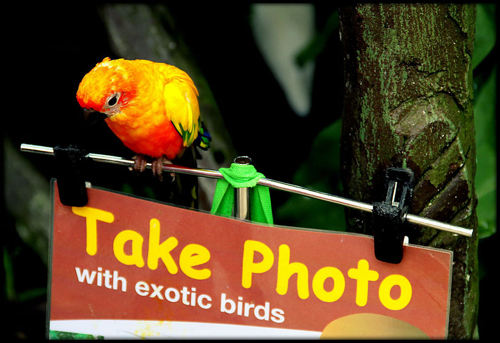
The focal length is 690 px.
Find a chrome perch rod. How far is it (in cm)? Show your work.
Pixel: (267, 183)
Opposite edges: (24, 143), (471, 230)
Size in the image = √((471 - 24)² + (230 - 143)²) = 455 px
Real size ≈ 52.2 cm
Distance from the camera = focal length × real size / size in the image = 690 × 52.2 / 455 = 79.2 cm
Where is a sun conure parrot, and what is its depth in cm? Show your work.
Pixel: (146, 108)
Opposite edges: (92, 69), (206, 148)
Size in the image = √((206 - 92)² + (148 - 69)²) = 139 px
Real size ≈ 18.8 cm
Distance from the camera = focal length × real size / size in the image = 690 × 18.8 / 139 = 93.3 cm
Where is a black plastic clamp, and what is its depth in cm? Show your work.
Pixel: (392, 215)
Opposite edges: (385, 261), (400, 168)
Size in the image = √((400 - 385)² + (261 - 168)²) = 94 px
Real size ≈ 10.4 cm
Distance from the camera = focal length × real size / size in the image = 690 × 10.4 / 94 = 76.3 cm
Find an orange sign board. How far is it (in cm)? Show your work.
Pixel: (232, 277)
Opposite edges: (52, 260), (446, 296)
Size in the image = √((446 - 52)² + (296 - 260)²) = 396 px
Real size ≈ 47.5 cm
Distance from the camera = focal length × real size / size in the image = 690 × 47.5 / 396 = 82.8 cm
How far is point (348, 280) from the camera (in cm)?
77.8
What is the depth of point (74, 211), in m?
0.884
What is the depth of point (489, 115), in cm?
113.8
